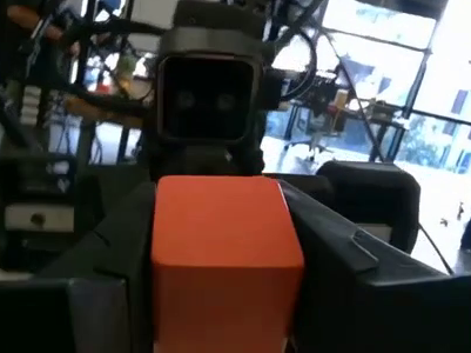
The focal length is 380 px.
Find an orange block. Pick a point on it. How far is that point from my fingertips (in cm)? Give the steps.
Where the fingertips would meet: at (221, 202), depth ≈ 10.9 cm
Orange block: at (227, 258), depth ≈ 7.1 cm
Forward = object depth − fingertip depth = 7.1 − 10.9 = -3.8 cm
Right of the fingertips ≈ -0.3 cm
Down from the fingertips ≈ 0.4 cm
Distance = √(forward² + right² + down²) = √((-3.8)² + (-0.3)² + 0.4²) = 3.8 cm
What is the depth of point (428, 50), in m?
3.98
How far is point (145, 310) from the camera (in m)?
0.07
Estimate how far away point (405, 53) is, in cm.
402.2
